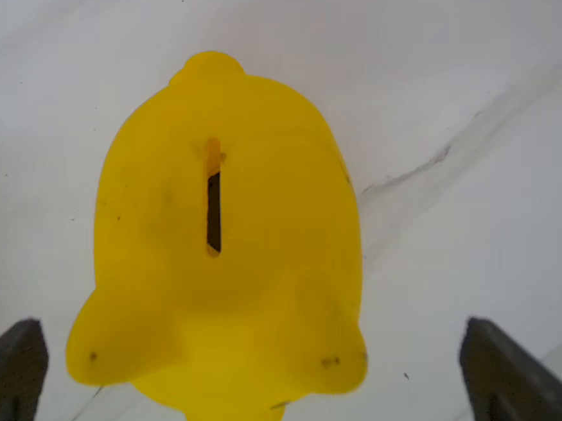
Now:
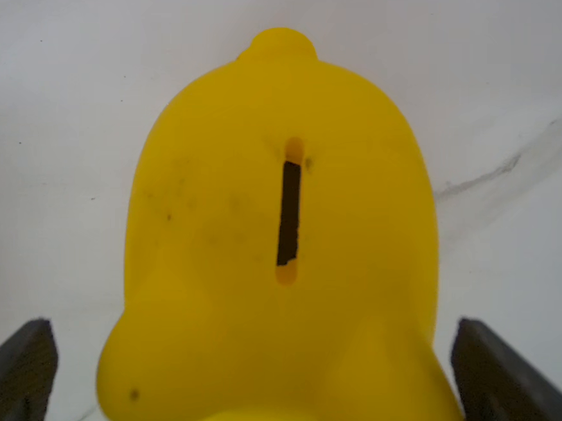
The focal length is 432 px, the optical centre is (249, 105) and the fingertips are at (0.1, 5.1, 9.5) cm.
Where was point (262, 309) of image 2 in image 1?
[195, 278]
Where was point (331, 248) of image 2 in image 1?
[251, 224]
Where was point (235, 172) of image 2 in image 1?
[167, 172]
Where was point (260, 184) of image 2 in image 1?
[187, 179]
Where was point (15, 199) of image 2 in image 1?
[3, 224]
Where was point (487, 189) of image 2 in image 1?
[422, 178]
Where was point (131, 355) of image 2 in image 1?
[90, 326]
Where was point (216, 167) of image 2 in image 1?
[147, 169]
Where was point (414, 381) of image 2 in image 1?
[319, 316]
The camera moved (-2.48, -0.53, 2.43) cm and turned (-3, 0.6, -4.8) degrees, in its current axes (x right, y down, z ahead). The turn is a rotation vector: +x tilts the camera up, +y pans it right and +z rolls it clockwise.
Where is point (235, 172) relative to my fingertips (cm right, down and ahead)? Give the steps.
In image 1: (167, 172)
Lens distortion: small
Corrected for the turn = (167, 172) rotated by (3, -0.6, 4.8) degrees = (158, 142)
Shift in x = 158 - 235 = -77 px
Pixels from centre = 158 - 249 = -91 px
Depth = (focal length * move right - pixels from centre * move ahead) / shift = (432 * (-2.48) - (-91) * 2.43) / (-77) = (-1071.36 - (-221.13)) / (-77) = -850.23 / (-77) = 11.0 cm
Right of the camera = (x - centre x) * depth / focal length = (235 - 249) * 11.0 / 432 = -0.4 cm
Down from the camera = (y - centre y) * depth / focal length = (172 - 105) * 11.0 / 432 = 1.7 cm
Offset = (right, down, depth) - fingertips = (-0.4, 1.7, 11.0) - (0.1, 5.1, 9.5) = (-0.5, -3.4, 1.5) cm
Between the fingers? no
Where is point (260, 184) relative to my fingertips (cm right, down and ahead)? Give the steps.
In image 1: (187, 179)
Lens distortion: small
Corrected for the turn = (187, 179) rotated by (3, -0.6, 4.8) degrees = (178, 150)
Shift in x = 178 - 260 = -82 px
Pixels from centre = 178 - 249 = -71 px
Depth = (focal length * move right - pixels from centre * move ahead) / shift = (432 * (-2.48) - (-71) * 2.43) / (-82) = (-1071.36 - (-172.53)) / (-82) = -898.83 / (-82) = 11.0 cm
Right of the camera = (x - centre x) * depth / focal length = (260 - 249) * 11.0 / 432 = 0.3 cm
Down from the camera = (y - centre y) * depth / focal length = (184 - 105) * 11.0 / 432 = 2.0 cm
Offset = (right, down, depth) - fingertips = (0.3, 2.0, 11.0) - (0.1, 5.1, 9.5) = (0.2, -3.1, 1.5) cm
Between the fingers? no
